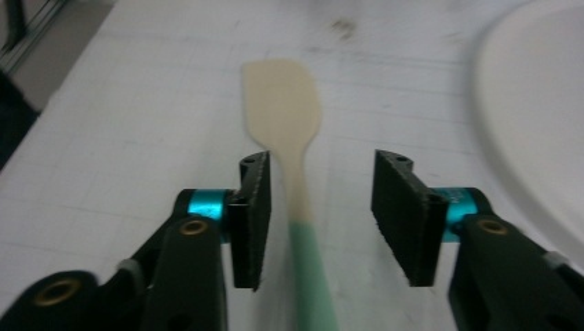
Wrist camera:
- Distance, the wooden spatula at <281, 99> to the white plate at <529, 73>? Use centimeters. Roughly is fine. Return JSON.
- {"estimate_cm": 14}
